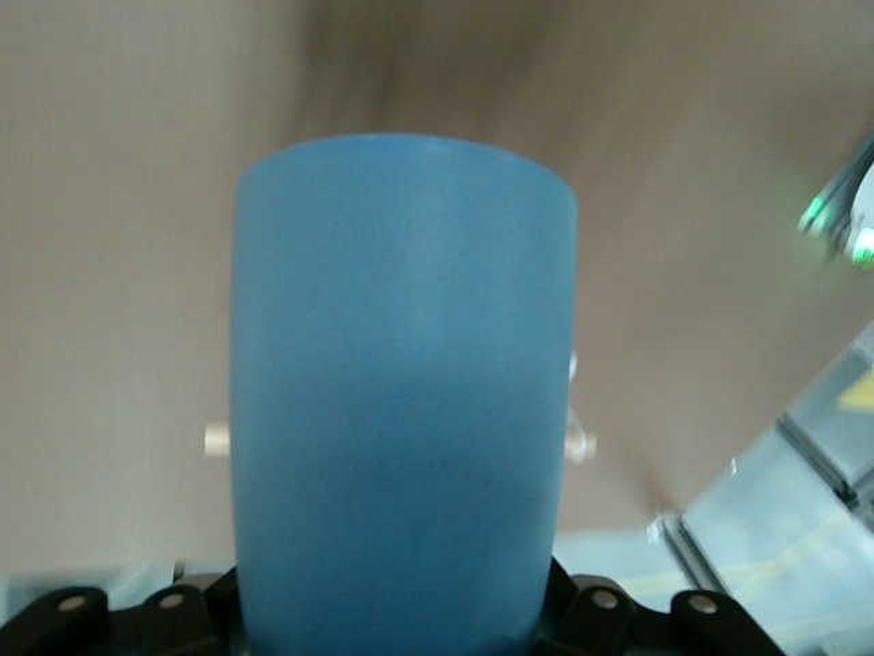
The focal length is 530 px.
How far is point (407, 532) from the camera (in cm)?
7.8
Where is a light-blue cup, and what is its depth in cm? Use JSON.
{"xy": [403, 395], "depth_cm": 7.6}
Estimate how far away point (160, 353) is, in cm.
43.7
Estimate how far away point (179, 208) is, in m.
0.365
